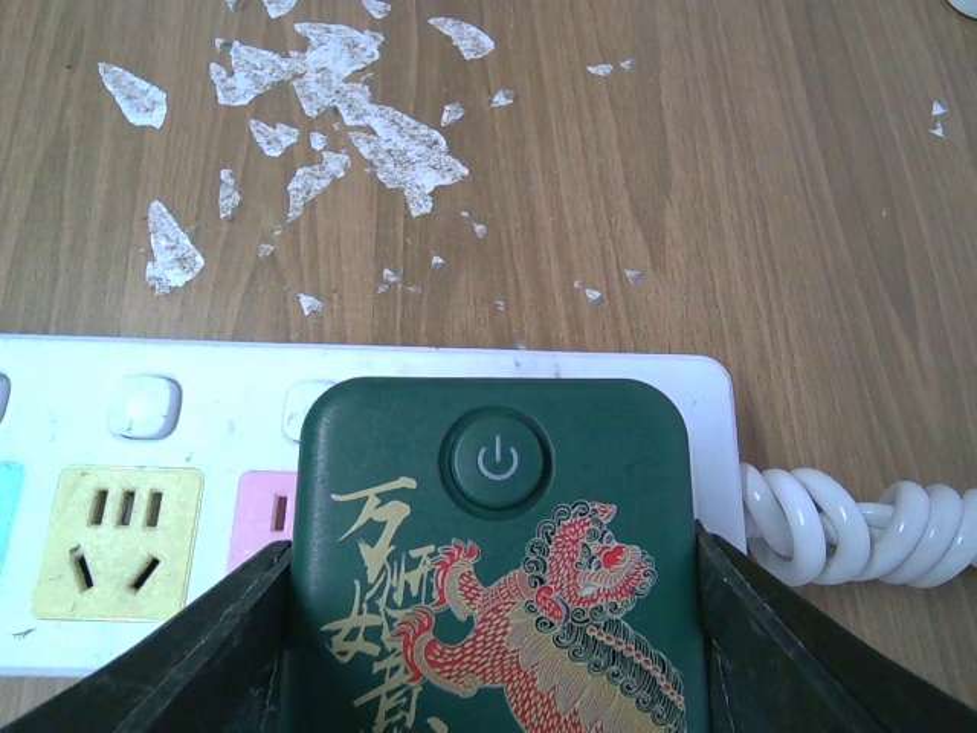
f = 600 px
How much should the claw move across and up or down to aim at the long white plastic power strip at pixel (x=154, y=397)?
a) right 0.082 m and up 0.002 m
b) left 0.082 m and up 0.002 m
b) left 0.082 m and up 0.002 m

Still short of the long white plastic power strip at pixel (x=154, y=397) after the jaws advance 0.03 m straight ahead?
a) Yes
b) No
a) Yes

